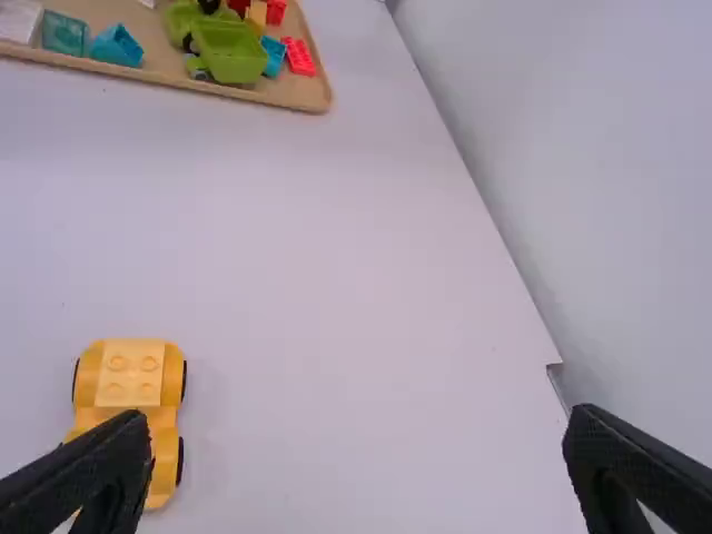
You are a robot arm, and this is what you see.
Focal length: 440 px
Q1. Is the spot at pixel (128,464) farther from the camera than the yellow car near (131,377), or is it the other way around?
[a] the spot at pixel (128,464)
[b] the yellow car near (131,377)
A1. [b] the yellow car near (131,377)

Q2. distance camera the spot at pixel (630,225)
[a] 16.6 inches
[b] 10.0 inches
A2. [a] 16.6 inches

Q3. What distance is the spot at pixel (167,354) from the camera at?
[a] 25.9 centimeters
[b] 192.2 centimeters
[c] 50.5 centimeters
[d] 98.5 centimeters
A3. [a] 25.9 centimeters

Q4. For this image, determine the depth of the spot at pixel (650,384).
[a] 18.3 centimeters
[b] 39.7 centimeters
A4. [b] 39.7 centimeters

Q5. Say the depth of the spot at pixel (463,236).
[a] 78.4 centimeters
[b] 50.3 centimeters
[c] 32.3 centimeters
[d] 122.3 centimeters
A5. [b] 50.3 centimeters

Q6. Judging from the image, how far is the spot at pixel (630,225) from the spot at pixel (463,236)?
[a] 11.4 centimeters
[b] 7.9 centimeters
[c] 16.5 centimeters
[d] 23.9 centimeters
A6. [c] 16.5 centimeters

